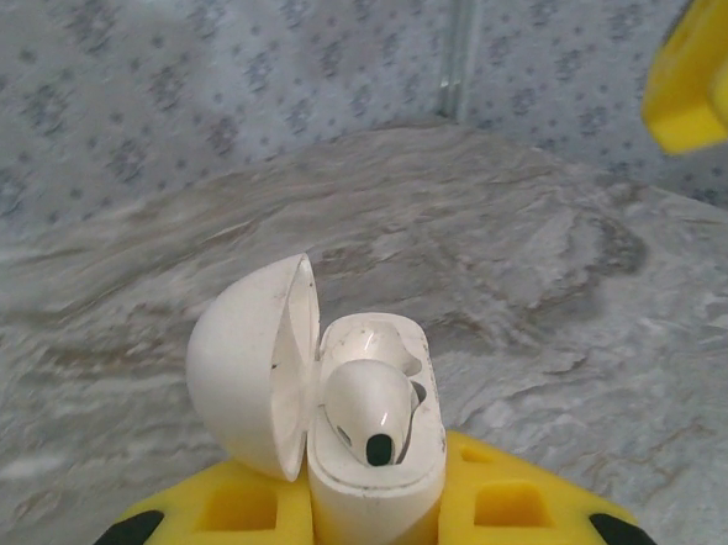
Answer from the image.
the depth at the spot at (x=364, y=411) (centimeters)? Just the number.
6.7

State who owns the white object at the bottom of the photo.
Can't tell from the photo

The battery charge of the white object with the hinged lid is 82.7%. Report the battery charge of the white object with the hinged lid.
82.7%

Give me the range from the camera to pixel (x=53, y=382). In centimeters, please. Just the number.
31.2

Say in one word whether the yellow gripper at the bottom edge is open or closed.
Closed

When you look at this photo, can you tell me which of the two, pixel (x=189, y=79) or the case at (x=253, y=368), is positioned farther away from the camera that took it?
pixel (x=189, y=79)

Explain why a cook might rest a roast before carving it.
Resting lets the juices settle so that less of them run out when the meat is cut.

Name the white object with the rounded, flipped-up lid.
An earbud charging case

